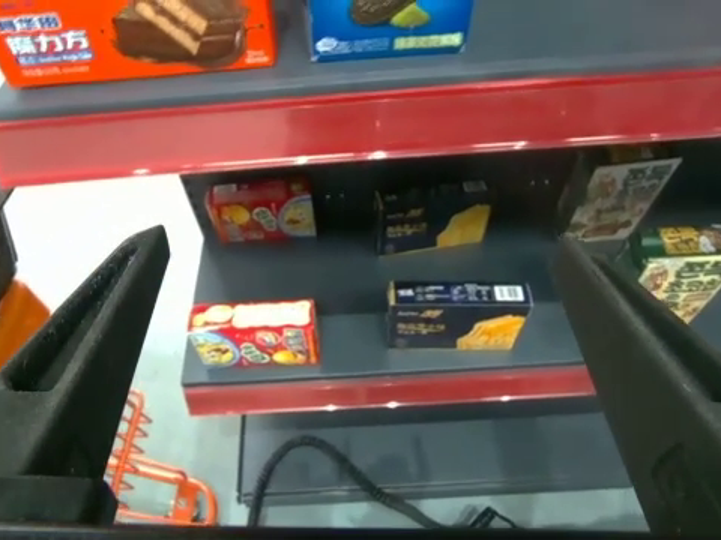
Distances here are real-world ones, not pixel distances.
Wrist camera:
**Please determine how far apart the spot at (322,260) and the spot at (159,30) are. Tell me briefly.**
Around 46 centimetres, point to point.

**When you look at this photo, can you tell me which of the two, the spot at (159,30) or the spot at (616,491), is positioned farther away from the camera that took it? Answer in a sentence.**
The spot at (616,491) is further.

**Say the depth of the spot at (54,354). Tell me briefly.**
Maybe 8 centimetres.

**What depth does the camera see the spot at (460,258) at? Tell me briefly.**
About 72 centimetres from the camera.

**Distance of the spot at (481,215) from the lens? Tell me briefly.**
About 70 centimetres.

